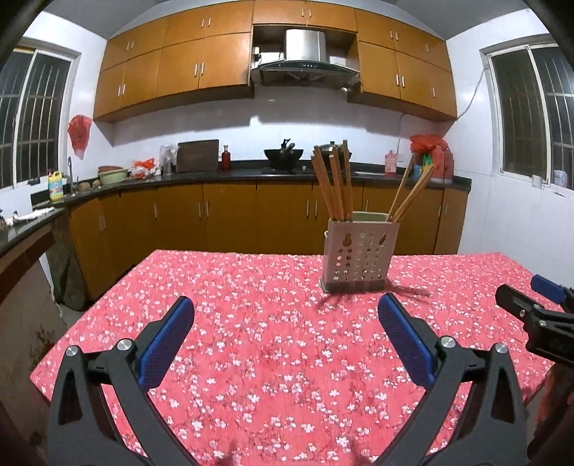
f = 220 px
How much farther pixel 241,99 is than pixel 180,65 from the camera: 48 cm.
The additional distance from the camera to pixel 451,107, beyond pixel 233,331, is 119 cm.
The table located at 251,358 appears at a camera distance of 25 cm.
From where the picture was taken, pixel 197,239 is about 156 cm away.
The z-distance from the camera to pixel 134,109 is 147 cm.
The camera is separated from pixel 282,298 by 39 cm.
